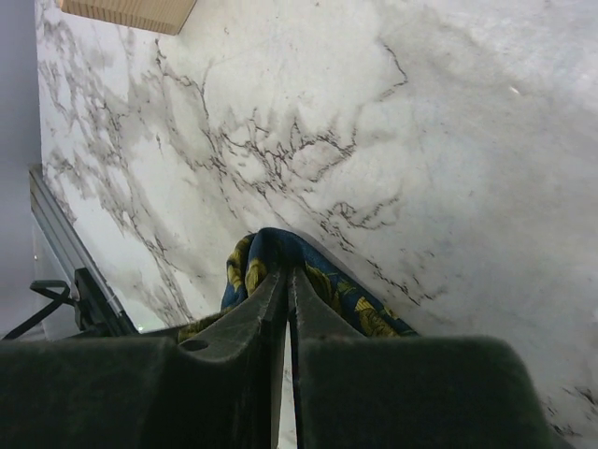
Please tell me the depth of the surface at (272, 216) as seen from the camera. (in inches) Digits only.
=> 6.4
Is the surface at (15, 297) or is the surface at (403, 294) the farther one from the camera?
=> surface at (15, 297)
What's the range from the camera to the surface at (249, 15) in inches? Digits only.
=> 5.9
